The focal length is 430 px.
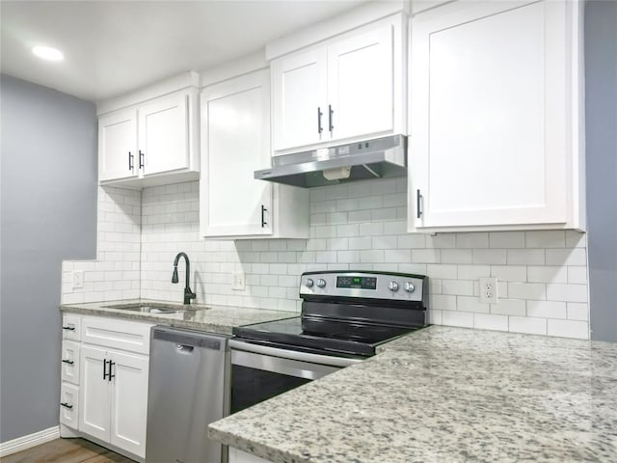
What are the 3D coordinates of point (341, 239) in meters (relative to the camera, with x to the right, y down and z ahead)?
(0.19, 0.05, 2.46)

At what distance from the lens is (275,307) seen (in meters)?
2.71

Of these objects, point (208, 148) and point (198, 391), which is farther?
point (208, 148)

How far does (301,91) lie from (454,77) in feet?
2.54

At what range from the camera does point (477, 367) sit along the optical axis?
1305 mm

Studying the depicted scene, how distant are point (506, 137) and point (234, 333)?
1.46 metres

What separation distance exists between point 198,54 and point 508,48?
1692mm

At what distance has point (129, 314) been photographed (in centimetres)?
257

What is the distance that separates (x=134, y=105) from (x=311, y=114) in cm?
158

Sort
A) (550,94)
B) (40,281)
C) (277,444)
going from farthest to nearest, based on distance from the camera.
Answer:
(40,281) > (550,94) > (277,444)

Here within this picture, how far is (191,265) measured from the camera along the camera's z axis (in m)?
3.19

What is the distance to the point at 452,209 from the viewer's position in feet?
5.82

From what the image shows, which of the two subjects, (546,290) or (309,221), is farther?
(309,221)

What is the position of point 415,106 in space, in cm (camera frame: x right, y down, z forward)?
(47, -55, 188)

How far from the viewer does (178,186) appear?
3309 millimetres

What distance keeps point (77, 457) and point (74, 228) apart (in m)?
1.53

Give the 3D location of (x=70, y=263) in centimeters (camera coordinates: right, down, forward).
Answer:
(-171, 23, 308)

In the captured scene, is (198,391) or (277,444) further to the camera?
(198,391)

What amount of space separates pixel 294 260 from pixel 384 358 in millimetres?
1285

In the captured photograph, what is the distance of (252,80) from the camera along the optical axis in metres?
2.48

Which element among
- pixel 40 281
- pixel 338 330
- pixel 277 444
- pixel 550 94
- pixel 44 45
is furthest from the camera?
pixel 40 281

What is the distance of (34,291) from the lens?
9.50 feet

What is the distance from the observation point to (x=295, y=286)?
104 inches
